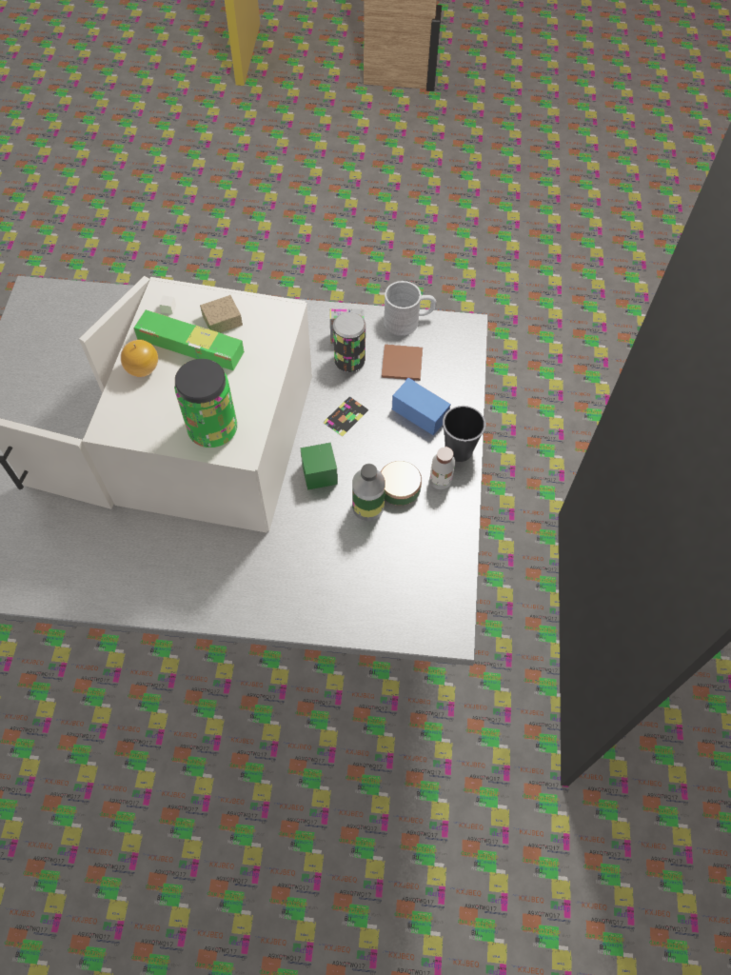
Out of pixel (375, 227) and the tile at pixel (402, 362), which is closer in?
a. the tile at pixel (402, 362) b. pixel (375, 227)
a.
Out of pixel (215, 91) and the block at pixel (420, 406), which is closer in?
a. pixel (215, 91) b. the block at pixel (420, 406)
b.
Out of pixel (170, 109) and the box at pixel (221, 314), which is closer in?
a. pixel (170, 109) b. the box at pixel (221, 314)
b.
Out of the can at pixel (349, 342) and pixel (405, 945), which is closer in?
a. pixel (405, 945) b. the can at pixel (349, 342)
b.
